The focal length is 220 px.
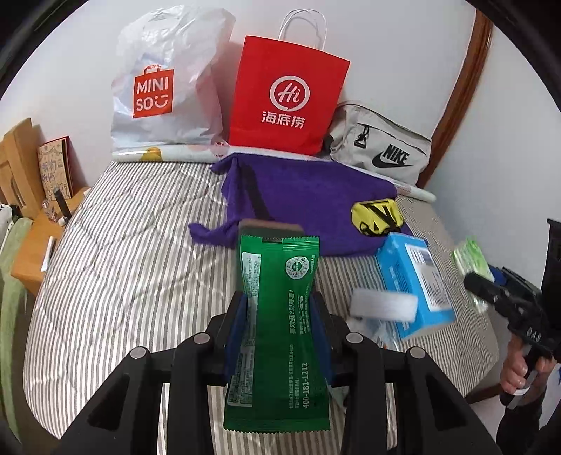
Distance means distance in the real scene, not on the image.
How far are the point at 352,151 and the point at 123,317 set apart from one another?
1.833ft

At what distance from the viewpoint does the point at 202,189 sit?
35.2cm

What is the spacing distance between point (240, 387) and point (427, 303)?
0.837 ft

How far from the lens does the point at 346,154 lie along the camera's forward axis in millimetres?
490

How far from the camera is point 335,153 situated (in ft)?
1.699

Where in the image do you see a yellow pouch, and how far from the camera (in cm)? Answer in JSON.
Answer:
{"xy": [379, 215], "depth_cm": 36.4}

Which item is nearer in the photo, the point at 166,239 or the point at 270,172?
the point at 166,239

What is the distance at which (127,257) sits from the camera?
235 mm

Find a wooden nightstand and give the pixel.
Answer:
(32,252)

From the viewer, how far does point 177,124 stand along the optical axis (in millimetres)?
334

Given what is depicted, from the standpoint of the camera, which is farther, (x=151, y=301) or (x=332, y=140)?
(x=332, y=140)

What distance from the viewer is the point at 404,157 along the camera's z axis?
484 millimetres

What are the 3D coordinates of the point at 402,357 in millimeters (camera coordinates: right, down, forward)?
(51, 47, 68)

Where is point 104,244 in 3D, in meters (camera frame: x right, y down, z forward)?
(-0.247, 0.002, 0.236)

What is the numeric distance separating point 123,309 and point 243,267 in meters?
0.178

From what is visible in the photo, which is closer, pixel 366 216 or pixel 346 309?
pixel 346 309

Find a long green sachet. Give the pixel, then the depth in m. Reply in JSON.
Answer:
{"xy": [279, 336], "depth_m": 0.104}

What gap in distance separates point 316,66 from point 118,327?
547mm

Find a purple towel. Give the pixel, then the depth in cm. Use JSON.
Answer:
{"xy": [309, 199], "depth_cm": 39.3}

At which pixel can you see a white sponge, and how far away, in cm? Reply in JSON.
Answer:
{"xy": [384, 304], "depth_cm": 21.2}

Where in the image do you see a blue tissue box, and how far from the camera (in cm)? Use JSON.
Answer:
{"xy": [414, 280], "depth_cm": 24.8}

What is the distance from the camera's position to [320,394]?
0.083 m

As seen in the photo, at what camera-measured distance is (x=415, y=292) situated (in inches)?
9.25
